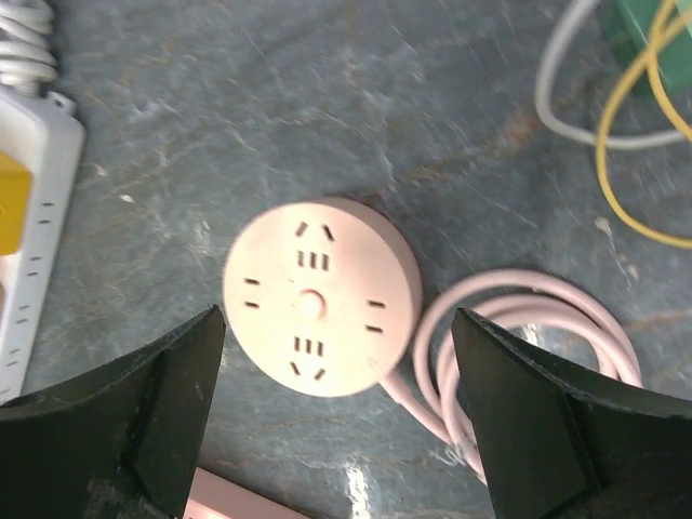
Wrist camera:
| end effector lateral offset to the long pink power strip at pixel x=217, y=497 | 0.081 m to the left. |
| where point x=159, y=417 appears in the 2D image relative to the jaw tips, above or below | Below. |
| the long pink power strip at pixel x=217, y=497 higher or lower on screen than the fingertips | Lower. |
